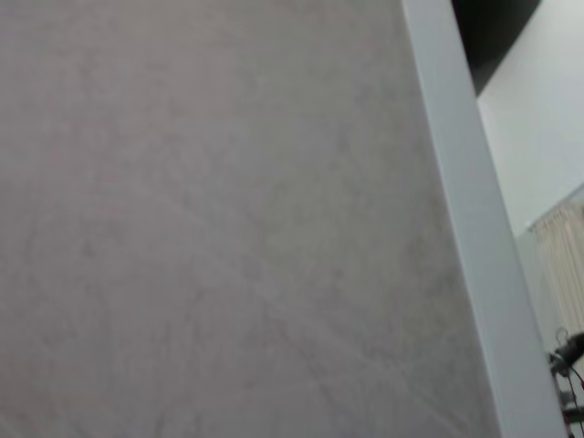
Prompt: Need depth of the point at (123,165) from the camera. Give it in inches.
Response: The depth is 25 inches.

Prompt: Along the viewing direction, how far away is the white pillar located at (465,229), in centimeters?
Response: About 60 centimeters from the camera.

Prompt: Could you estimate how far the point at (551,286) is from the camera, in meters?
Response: Its depth is about 2.33 meters.

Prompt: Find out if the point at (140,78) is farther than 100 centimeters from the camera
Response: No.

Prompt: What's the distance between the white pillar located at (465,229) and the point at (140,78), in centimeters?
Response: Somewhere around 43 centimeters.

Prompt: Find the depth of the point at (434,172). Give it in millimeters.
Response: Close to 639 millimeters.

